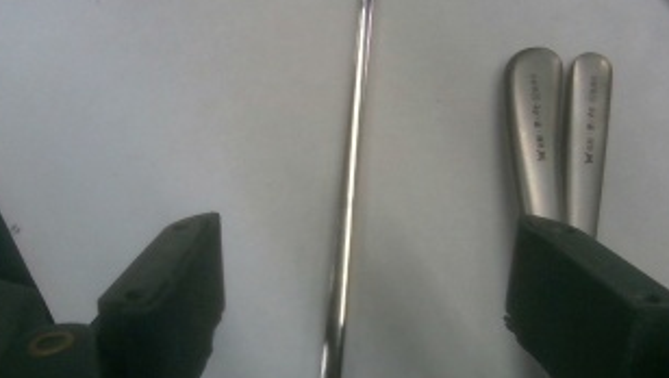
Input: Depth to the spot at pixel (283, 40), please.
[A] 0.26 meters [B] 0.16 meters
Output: B
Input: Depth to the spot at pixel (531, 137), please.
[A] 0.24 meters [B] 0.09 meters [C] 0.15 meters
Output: C
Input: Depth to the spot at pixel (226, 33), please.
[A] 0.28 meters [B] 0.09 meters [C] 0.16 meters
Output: C
